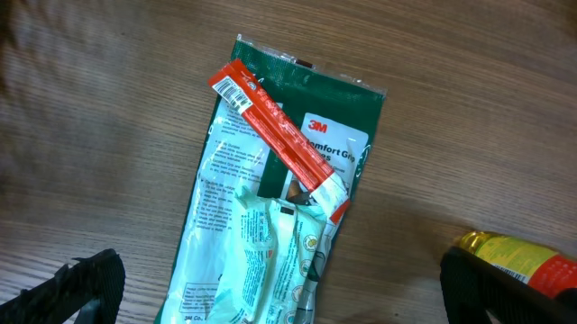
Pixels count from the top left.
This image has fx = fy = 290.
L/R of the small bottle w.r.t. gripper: Right
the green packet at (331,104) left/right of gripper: Right
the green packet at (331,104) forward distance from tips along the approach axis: 7.2 inches
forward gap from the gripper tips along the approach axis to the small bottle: 3.6 inches
